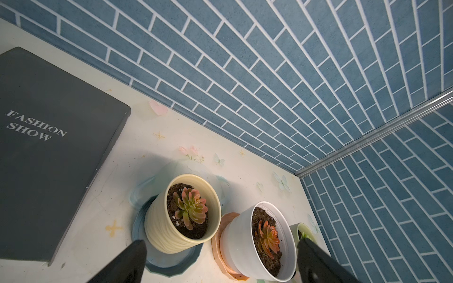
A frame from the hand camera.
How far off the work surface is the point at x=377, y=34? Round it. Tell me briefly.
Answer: Its height is 48 centimeters.
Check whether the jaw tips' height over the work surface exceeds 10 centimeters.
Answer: yes
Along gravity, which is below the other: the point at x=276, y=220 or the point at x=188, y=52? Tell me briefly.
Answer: It's the point at x=276, y=220.
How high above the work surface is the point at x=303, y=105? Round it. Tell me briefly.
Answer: It's 26 centimeters up.
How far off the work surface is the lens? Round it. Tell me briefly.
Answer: The camera is at 32 centimeters.
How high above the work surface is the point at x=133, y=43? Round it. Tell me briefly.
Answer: Its height is 9 centimeters.
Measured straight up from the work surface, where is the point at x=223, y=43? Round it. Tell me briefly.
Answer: Its height is 23 centimeters.
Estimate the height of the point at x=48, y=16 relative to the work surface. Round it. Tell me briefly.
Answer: It's 3 centimeters up.
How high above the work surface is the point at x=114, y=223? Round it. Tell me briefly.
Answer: Its height is 0 centimeters.
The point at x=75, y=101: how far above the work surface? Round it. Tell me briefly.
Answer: Its height is 3 centimeters.
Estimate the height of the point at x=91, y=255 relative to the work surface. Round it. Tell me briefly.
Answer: It's 0 centimeters up.
